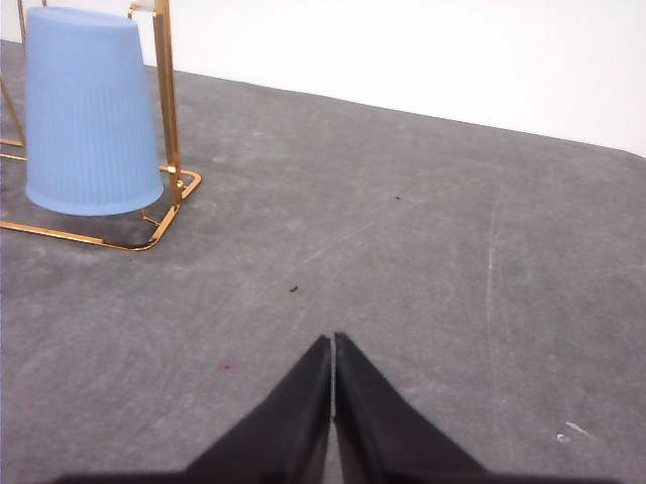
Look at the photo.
Which of point [532, 394] and point [302, 367] is at the front, depth-wise? Answer: That would be point [302, 367].
So how much further back is point [266, 49] than point [261, 264], then? Answer: Around 32.8 centimetres, I think.
How far away from the viewer does point [222, 400] sit? Answer: The camera is 23.4 centimetres from point [222, 400].
Please determine whether point [81, 283] is closer to the camera than point [195, 451]. Answer: no
I want to know how far point [302, 367] is from point [532, 394]. Answer: Just about 21.5 centimetres.
Using depth, how far is point [261, 264] from point [81, 283]? Answer: It comes to 11.6 centimetres.
